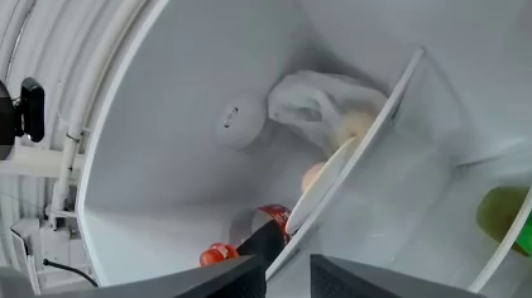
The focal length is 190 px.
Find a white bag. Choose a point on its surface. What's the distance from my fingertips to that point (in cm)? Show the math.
Where the fingertips would meet: pixel (272, 258), depth ≈ 10.7 cm
White bag: pixel (330, 110), depth ≈ 31.3 cm
Forward = object depth - fingertip depth = 31.3 - 10.7 = 20.6 cm
Right of the fingertips ≈ 8.5 cm
Down from the fingertips ≈ -15.3 cm
Distance = √(forward² + right² + down²) = √(20.6² + 8.5² + (-15.3)²) = 27.0 cm
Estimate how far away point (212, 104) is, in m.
0.27
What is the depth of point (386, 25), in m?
0.18
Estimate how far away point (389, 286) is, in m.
0.07
